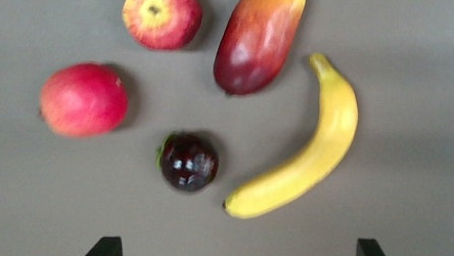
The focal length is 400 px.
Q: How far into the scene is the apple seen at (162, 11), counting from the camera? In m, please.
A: 0.353 metres.
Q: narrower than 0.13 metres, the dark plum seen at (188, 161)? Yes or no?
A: Yes.
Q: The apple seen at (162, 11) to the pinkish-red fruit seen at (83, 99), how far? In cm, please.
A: 11.3 centimetres.
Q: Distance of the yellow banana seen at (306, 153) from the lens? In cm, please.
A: 39.7 centimetres.
